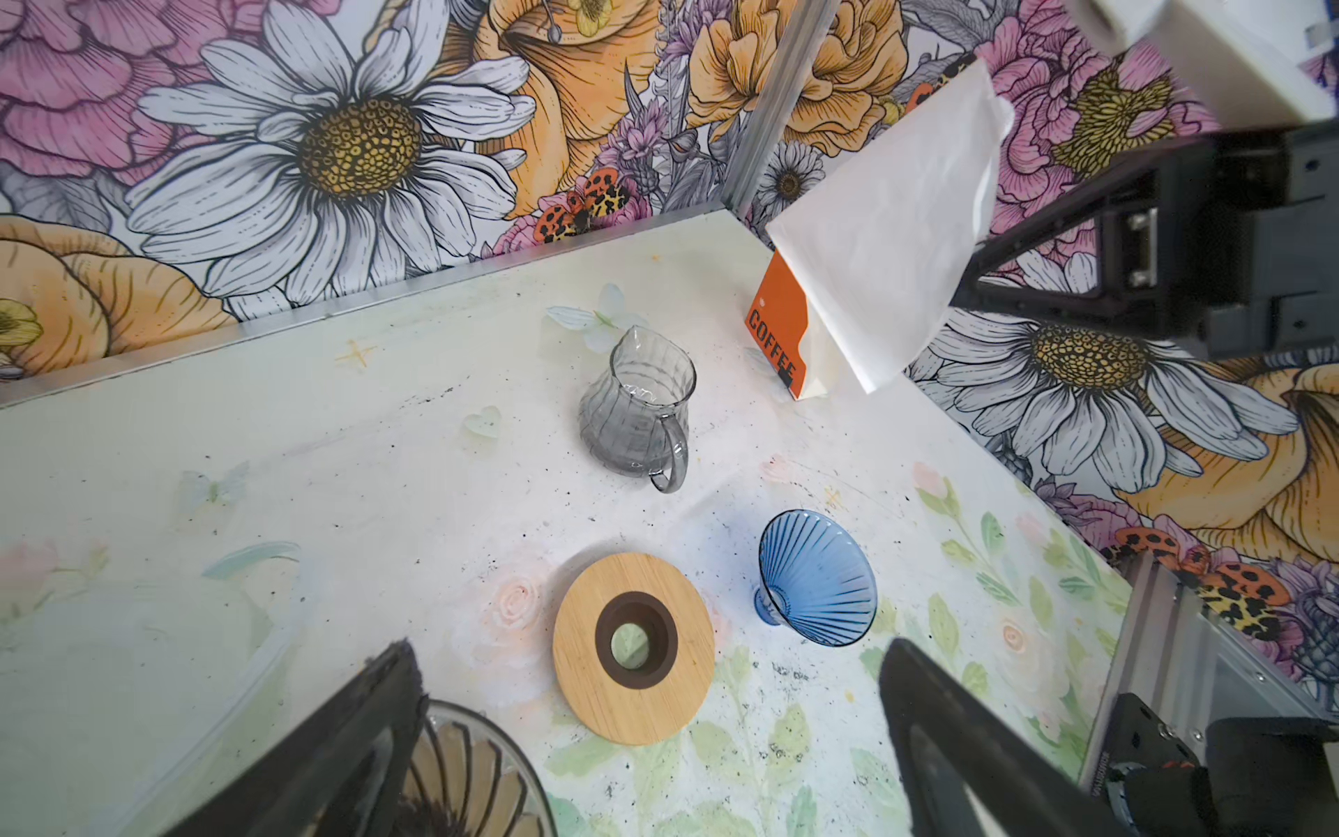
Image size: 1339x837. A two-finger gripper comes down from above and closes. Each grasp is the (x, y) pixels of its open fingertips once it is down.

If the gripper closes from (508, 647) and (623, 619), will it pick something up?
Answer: No

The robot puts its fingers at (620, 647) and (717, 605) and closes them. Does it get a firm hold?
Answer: No

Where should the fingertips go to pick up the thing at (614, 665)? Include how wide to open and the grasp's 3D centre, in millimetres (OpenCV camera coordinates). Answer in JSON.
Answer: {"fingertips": [[607, 541], [633, 656]], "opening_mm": 85, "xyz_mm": [-27, 144, 376]}

